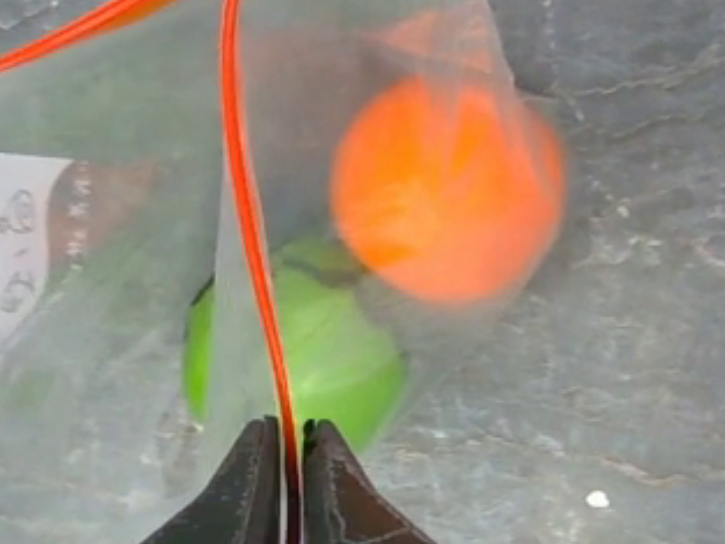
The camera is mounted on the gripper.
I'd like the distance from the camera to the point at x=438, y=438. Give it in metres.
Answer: 0.364 m or so.
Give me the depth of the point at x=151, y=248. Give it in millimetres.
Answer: It's about 373 mm away.
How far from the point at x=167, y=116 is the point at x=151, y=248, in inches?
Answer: That's roughly 2.1 in.
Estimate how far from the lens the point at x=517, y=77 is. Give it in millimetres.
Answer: Maybe 344 mm.
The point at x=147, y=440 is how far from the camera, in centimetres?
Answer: About 38.8 cm from the camera.
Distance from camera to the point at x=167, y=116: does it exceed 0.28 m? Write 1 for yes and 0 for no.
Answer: 1
